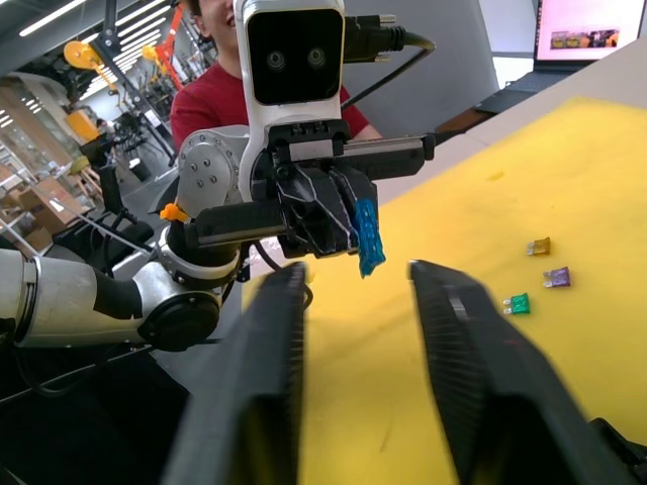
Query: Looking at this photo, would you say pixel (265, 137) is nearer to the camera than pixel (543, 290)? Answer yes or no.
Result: yes
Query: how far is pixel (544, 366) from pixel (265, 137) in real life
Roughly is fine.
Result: Estimated: 6 inches.
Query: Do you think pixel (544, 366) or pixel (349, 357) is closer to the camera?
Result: The nearer one is pixel (544, 366).
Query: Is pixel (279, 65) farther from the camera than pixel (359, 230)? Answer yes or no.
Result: yes
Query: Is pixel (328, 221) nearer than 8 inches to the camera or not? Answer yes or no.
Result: yes
